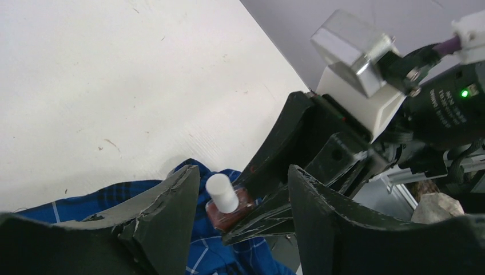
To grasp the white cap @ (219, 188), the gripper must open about 0.6 inches.
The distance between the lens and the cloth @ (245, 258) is 13.6 inches.
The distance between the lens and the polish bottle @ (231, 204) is 6.9 inches.
